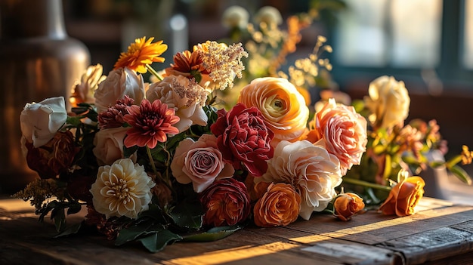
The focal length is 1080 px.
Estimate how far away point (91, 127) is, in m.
1.272
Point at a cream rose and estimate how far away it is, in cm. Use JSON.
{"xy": [305, 174], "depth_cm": 123.4}
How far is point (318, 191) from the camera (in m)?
1.239
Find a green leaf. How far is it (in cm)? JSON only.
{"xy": [212, 234], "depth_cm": 117.6}
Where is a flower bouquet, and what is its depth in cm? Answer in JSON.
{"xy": [200, 150], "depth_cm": 120.6}
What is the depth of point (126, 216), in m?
1.190
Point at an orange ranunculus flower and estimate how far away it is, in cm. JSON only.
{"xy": [277, 106], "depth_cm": 126.2}
